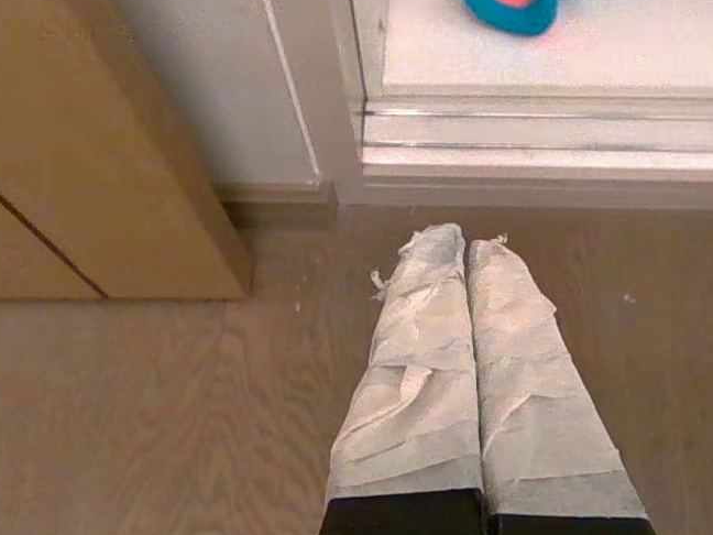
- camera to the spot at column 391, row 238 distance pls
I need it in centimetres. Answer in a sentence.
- The photo places the spot at column 391, row 238 at a depth of 77.5 cm.
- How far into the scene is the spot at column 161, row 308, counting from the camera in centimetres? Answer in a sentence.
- In this image, the depth of the spot at column 161, row 308 is roughly 77.5 cm.
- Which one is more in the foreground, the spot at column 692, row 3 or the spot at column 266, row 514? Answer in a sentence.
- Between the spot at column 266, row 514 and the spot at column 692, row 3, the nearer to the camera turns out to be the spot at column 266, row 514.
